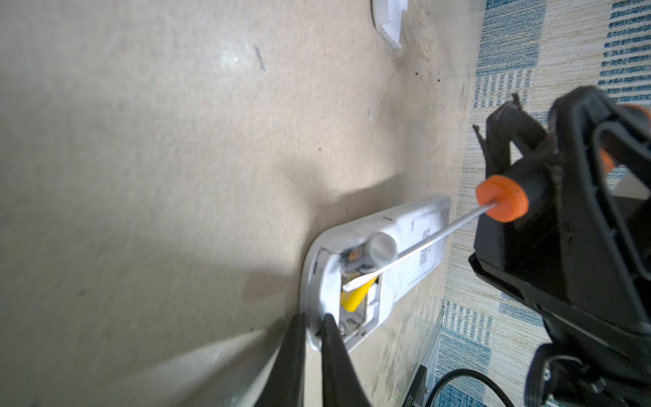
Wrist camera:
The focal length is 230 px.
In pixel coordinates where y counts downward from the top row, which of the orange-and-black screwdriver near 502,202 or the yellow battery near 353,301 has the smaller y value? The orange-and-black screwdriver
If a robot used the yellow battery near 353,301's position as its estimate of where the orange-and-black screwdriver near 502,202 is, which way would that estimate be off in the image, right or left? Left
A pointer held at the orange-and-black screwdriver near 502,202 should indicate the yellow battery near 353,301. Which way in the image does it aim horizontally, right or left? Left
